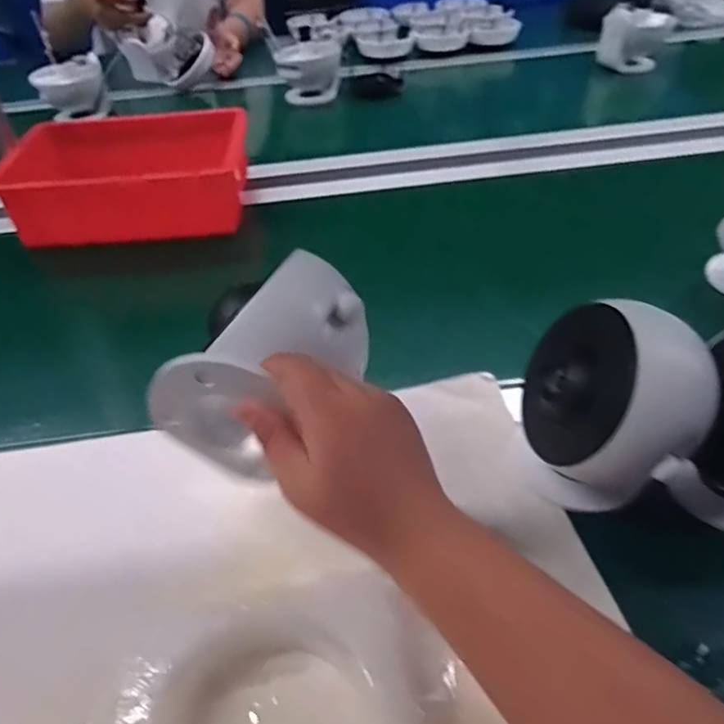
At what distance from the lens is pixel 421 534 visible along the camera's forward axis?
0.275 m

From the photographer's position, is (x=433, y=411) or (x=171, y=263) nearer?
(x=433, y=411)

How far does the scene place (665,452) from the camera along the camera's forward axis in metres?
0.317

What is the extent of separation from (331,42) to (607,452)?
35.98 inches

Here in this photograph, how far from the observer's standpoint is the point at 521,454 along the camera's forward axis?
427 millimetres

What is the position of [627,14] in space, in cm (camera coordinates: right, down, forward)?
(44.9, -58.7, 100.9)

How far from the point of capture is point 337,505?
0.261m

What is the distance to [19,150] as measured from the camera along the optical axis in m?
0.727

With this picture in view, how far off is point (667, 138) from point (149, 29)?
898 millimetres

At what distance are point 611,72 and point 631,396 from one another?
38.93 inches

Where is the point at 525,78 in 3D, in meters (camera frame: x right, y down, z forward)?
(0.342, -0.592, 1.227)

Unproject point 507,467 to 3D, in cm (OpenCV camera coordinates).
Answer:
(11.2, 8.3, 42.3)

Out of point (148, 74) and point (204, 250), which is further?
point (148, 74)

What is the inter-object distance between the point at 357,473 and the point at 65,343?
2.064 feet

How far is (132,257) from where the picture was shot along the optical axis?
715 millimetres

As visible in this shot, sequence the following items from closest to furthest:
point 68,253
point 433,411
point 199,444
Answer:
point 199,444 → point 433,411 → point 68,253

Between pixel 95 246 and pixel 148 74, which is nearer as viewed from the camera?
pixel 95 246

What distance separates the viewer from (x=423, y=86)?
120.4 centimetres

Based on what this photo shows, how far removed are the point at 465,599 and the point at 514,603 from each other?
0.078ft

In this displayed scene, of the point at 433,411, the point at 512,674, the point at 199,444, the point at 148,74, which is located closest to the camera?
the point at 512,674

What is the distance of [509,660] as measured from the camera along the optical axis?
25.5cm

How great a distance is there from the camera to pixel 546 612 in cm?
25.9

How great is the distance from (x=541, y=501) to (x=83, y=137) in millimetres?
741
